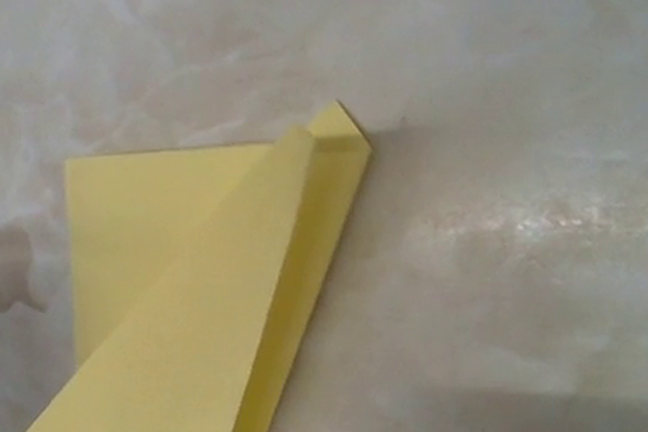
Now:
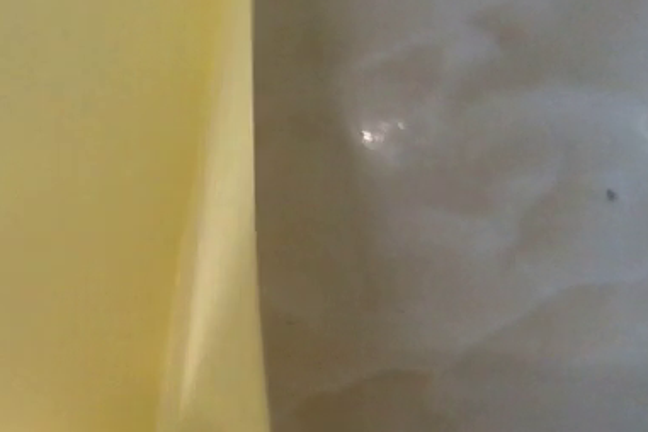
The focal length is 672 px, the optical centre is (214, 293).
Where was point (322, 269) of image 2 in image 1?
[422, 386]
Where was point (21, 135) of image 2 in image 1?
[217, 260]
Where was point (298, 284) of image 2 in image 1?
[404, 396]
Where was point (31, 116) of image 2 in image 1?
[224, 248]
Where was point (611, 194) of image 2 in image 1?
out of view
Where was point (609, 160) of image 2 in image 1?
out of view
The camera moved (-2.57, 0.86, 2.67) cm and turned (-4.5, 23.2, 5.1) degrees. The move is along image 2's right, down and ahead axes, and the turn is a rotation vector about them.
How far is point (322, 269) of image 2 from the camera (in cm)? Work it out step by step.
Same point in image 1: (422, 386)
Lens distortion: small
Without the rotation = (422, 386) rotated by (4.5, -23.2, -5.1) degrees = (148, 323)
Disparity in x = 148 - 322 = -174 px
Pixels from centre = 148 - 214 = -66 px
Depth = (focal length * move right - pixels from centre * move ahead) / disparity = (672 * (-2.57) - (-66) * 2.67) / (-174) = (-1727.04 - (-176.22)) / (-174) = -1550.82 / (-174) = 8.9 cm
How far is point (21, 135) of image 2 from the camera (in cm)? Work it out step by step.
Same point in image 1: (217, 260)
Lens distortion: small
Without the rotation = (217, 260) rotated by (4.5, -23.2, -5.1) degrees = (-77, 214)
Disparity in x = -77 - 21 = -98 px
Pixels from centre = -77 - 214 = -291 px
Depth = (focal length * move right - pixels from centre * move ahead) / disparity = (672 * (-2.57) - (-291) * 2.67) / (-98) = (-1727.04 - (-776.97)) / (-98) = -950.07 / (-98) = 9.7 cm
